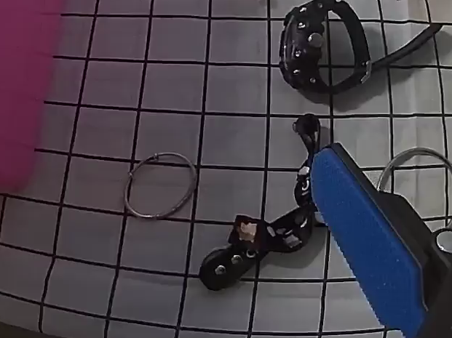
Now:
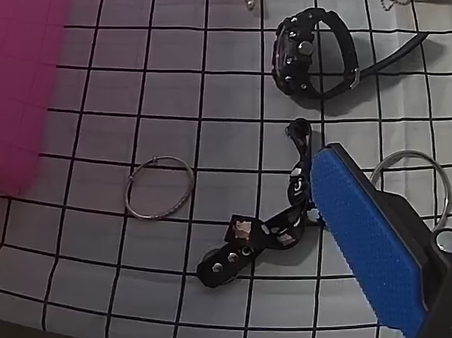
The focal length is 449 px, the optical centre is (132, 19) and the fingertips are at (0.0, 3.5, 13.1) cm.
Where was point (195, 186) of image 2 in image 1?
[198, 184]
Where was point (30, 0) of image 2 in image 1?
out of view
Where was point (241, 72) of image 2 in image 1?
[246, 63]
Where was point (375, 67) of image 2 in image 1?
[387, 60]
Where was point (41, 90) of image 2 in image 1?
[37, 82]
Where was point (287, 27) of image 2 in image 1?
[295, 18]
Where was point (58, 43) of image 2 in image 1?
[55, 32]
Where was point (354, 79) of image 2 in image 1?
[364, 72]
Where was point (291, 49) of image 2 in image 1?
[300, 40]
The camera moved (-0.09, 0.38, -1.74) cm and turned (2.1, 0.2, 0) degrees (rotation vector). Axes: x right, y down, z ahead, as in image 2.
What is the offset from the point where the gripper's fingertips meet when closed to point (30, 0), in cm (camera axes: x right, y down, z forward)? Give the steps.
In image 1: out of view, so can't triangulate
Depth by eye ≈ 30.8 cm
Right of the camera ≈ -7.2 cm
Down from the camera ≈ -1.3 cm
From the fingertips = (right, down, depth) - fingertips = (-7.2, -1.3, 30.8) - (0.0, 3.5, 13.1) = (-7.2, -4.8, 17.7) cm
Between the fingers? no
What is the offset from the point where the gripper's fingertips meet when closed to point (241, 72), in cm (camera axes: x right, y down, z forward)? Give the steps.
In image 1: (246, 63)
Lens distortion: small
Corrected for the turn = (246, 63) rotated by (-2.1, -0.2, 0) degrees = (245, 80)
Shift in y = 80 - 72 = 8 px, too small to triangulate
Depth by eye ≈ 33.9 cm
Right of the camera ≈ 8.4 cm
Down from the camera ≈ 4.1 cm
From the fingertips = (right, down, depth) - fingertips = (8.4, 4.1, 33.9) - (0.0, 3.5, 13.1) = (8.4, 0.6, 20.8) cm
Between the fingers? no
